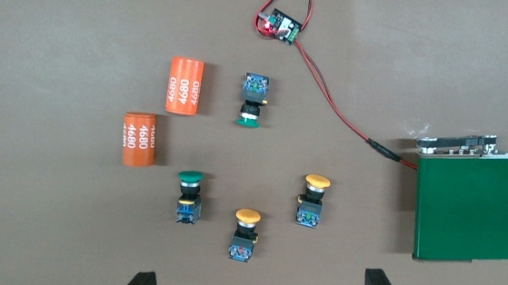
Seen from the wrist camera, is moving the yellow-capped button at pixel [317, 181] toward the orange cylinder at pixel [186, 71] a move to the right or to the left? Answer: left
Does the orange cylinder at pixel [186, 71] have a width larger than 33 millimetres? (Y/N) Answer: Y
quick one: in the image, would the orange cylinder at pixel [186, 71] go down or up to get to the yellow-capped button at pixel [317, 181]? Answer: down
